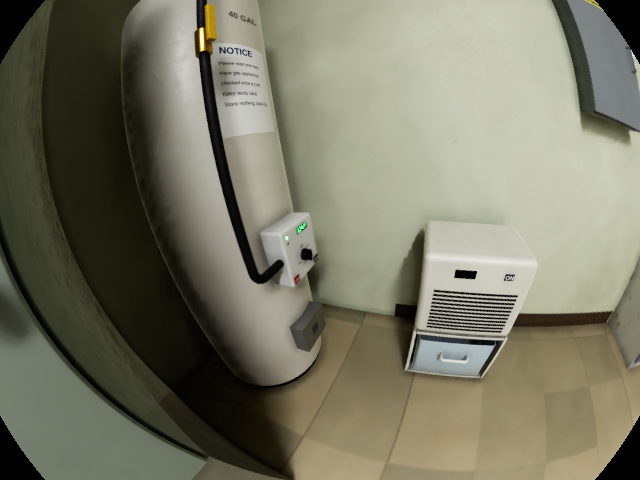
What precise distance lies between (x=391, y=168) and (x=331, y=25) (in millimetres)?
627

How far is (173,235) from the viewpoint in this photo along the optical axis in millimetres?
457

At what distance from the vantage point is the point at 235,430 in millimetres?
572

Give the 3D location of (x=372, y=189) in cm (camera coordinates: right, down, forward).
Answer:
(20.2, -19.4, 81.5)

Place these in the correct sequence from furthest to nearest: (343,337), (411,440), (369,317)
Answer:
(369,317) → (343,337) → (411,440)

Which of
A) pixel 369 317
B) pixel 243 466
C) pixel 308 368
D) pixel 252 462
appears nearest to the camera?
pixel 243 466

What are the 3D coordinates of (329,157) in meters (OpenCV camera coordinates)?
(0.038, -0.327, 0.831)

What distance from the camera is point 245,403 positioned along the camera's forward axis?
691mm

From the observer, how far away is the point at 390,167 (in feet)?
2.444

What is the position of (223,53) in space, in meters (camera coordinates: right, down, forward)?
(-0.222, -0.430, 0.343)

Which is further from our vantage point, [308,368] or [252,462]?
[308,368]

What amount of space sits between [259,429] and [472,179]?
1.192 m

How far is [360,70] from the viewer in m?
0.615

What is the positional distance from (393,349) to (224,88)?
1.095 meters

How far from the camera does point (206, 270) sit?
1.637 ft

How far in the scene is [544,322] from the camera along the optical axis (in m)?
0.634

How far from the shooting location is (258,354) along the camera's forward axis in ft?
2.125

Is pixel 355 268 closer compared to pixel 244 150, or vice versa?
pixel 244 150

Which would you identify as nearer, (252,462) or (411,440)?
(252,462)

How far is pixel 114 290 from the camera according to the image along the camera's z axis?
54.4cm

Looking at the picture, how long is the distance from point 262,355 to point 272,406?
0.267 meters

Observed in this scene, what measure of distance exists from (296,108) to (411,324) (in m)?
1.112

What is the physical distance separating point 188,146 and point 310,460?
96.5 cm
